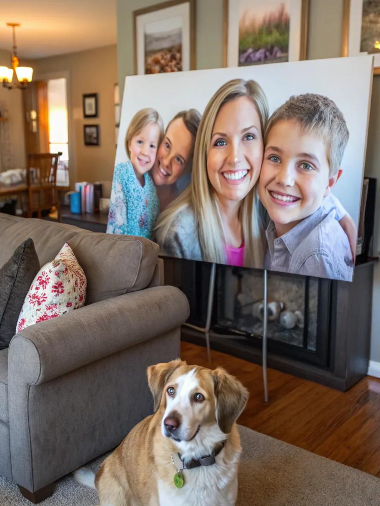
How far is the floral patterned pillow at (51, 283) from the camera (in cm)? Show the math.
Opposite edges: (66, 243), (15, 333)
True size: about 41.7 cm
Apparent size = sqrt((66 - 15)^2 + (333 - 243)^2) = 103 px
Focal length: about 500 px
Distance from the camera = focal length * true size / apparent size = 500 * 41.7 / 103 = 202.4 cm
